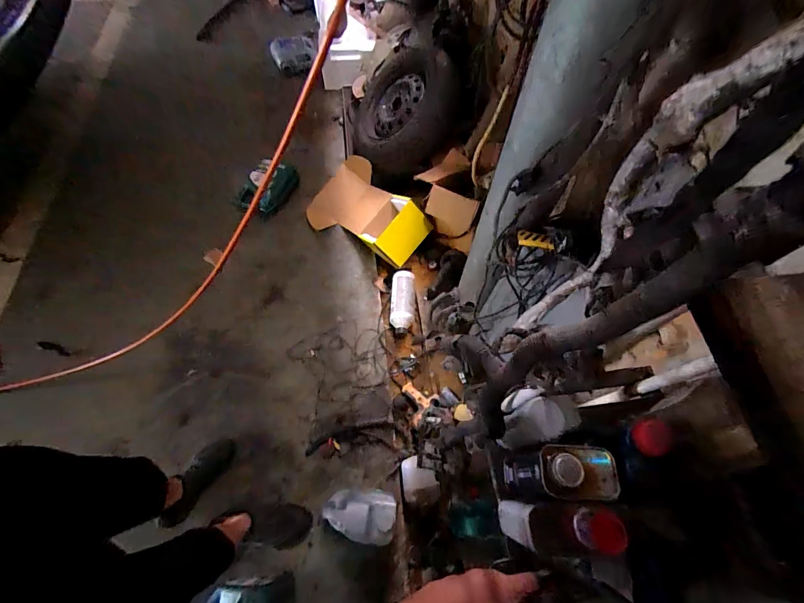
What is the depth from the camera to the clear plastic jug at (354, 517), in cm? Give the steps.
Opposite edges: (321, 516), (396, 516)
Actual span parallel to the image plane: about 20.2 cm
Span in the image = 396 - 321 = 75 px
Focal length: about 360 px
Distance from the camera = focal length * actual span / span in the image = 360 * 20.2 / 75 = 97.0 cm
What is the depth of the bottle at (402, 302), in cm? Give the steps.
Opposite edges: (405, 270), (401, 333)
Actual span parallel to the image plane: about 25.5 cm
Span in the image = sqrt((405 - 401)^2 + (333 - 270)^2) = 63 px
Distance from the camera = focal length * actual span / span in the image = 360 * 25.5 / 63 = 145.7 cm
